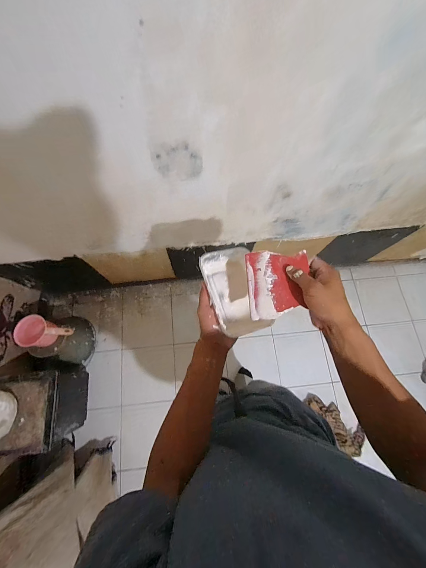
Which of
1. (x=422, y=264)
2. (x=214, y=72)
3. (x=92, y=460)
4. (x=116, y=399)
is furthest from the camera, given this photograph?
(x=422, y=264)

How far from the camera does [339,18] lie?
35.0 cm

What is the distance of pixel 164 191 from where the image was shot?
2.248 ft

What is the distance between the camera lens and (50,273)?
136.2 centimetres

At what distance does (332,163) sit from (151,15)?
0.523 meters

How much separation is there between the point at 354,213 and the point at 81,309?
1.502 meters

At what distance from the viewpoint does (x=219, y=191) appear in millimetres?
715

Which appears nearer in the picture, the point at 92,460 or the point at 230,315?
the point at 230,315

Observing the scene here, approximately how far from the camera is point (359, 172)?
2.288 feet

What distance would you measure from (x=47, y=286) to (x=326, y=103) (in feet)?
5.029

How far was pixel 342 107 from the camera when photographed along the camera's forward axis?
483 millimetres

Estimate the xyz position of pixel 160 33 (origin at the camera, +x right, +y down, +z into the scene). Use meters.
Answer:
(-0.079, -0.376, 0.349)

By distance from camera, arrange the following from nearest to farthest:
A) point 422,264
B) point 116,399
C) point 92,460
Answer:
point 92,460, point 116,399, point 422,264

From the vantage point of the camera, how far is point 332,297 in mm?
358

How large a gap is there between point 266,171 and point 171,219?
357 millimetres

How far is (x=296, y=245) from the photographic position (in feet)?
3.857

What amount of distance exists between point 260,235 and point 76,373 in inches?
45.76

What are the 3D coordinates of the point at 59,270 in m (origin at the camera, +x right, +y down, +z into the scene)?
(-0.916, -0.079, 1.386)

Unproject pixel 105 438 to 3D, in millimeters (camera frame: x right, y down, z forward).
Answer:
(-542, 778, 1172)

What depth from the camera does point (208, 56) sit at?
1.247 ft

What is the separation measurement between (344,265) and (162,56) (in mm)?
1530

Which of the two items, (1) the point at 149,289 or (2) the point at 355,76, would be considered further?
(1) the point at 149,289

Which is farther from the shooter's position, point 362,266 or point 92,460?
point 362,266
